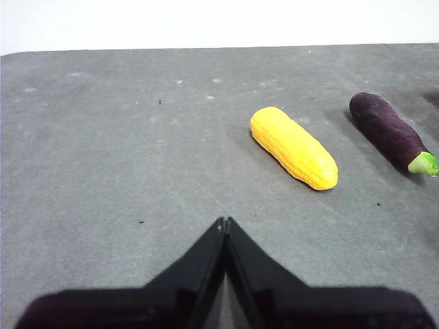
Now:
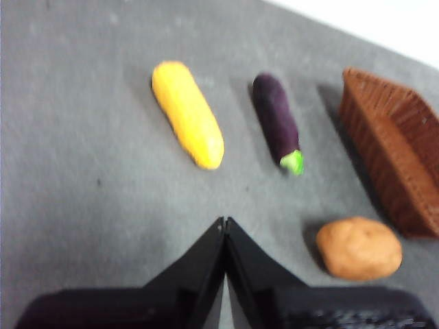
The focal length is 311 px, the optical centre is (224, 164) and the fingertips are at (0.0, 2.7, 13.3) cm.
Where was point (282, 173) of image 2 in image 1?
[415, 182]
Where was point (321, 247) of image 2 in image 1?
out of view
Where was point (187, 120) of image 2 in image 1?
[291, 147]
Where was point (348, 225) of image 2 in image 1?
out of view
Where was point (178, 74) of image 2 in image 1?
[272, 113]
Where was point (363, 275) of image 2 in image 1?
out of view
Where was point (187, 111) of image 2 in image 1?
[289, 140]
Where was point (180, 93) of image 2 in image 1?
[278, 128]
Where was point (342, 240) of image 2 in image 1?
out of view
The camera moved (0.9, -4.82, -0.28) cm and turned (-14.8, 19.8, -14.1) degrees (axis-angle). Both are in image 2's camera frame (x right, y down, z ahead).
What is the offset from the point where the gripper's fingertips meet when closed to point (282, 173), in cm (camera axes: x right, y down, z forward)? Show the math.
In image 1: (415, 182)
Lens distortion: small
Corrected for the turn = (415, 182) rotated by (14.8, -19.8, 14.1) degrees = (290, 132)
Shift in y = 132 − 173 = -41 px
Pixels from centre = 132 − 164 = -32 px
Depth = (focal length × move down − pixels from centre × move ahead) / shift = (311 × (-4.82) − (-32) × (-0.28)) / (-41) = (-1499.02 − 8.96) / (-41) = -1507.98 / (-41) = 36.8 cm
Right of the camera = (x − centre x) × depth / focal length = (282 − 224) × 36.8 / 311 = 6.9 cm
Down from the camera = (y − centre y) × depth / focal length = (173 − 164) × 36.8 / 311 = 1.1 cm
From the fingertips = (right, down, depth) − fingertips = (6.9, 1.1, 36.8) − (0.0, 2.7, 13.3) = (6.9, -1.6, 23.5) cm
Between the fingers? no
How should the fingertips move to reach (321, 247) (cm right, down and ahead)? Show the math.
In image 1: out of view, so can't triangulate
Estimated depth ≈ 29.6 cm
Right of the camera = (x − centre x) × depth / focal length = (321 − 224) × 29.6 / 311 = 9.2 cm
Down from the camera = (y − centre y) × depth / focal length = (247 − 164) × 29.6 / 311 = 7.9 cm
From the fingertips = (right, down, depth) − fingertips = (9.2, 7.9, 29.6) − (0.0, 2.7, 13.3) = (9.2, 5.2, 16.3) cm
Between the fingers? no
